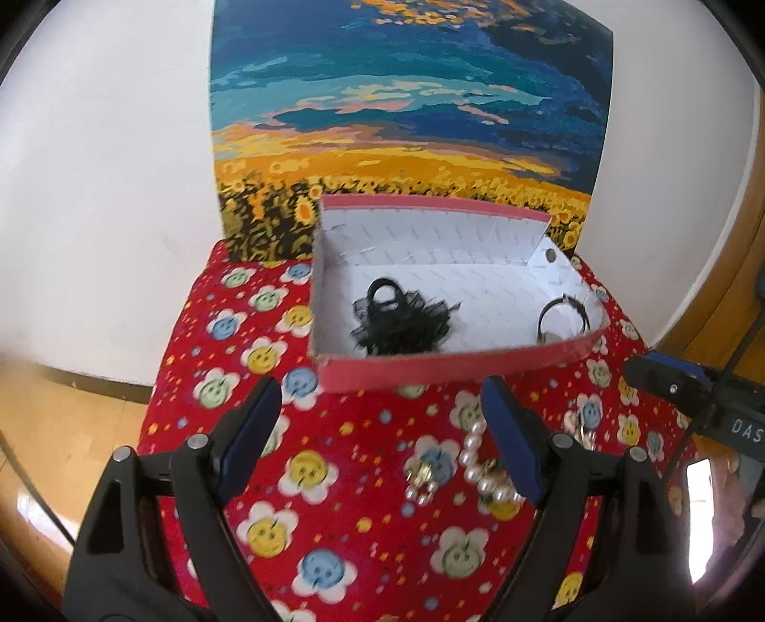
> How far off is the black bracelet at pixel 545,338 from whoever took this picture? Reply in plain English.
Roughly 26.9 cm from the viewpoint.
